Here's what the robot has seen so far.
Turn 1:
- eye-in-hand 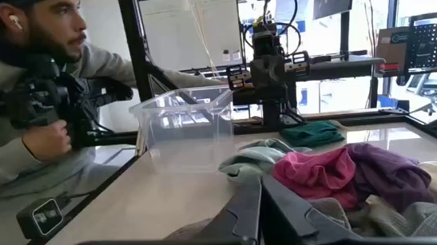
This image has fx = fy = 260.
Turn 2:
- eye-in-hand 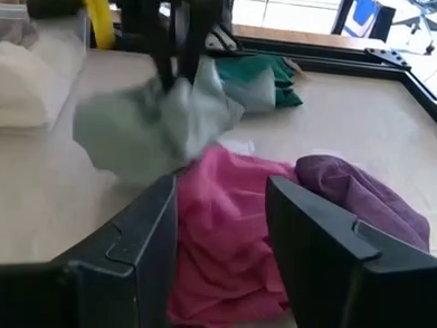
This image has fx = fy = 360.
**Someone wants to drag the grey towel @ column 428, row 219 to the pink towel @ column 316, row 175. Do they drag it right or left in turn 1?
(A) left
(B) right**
A

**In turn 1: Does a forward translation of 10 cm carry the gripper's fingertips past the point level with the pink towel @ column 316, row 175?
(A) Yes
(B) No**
B

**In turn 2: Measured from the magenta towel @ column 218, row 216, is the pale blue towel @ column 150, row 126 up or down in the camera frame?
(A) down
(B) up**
B

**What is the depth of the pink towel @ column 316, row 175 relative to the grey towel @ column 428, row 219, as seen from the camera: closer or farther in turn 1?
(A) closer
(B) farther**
B

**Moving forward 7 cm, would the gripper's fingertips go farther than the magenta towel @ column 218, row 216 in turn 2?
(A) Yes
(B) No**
B

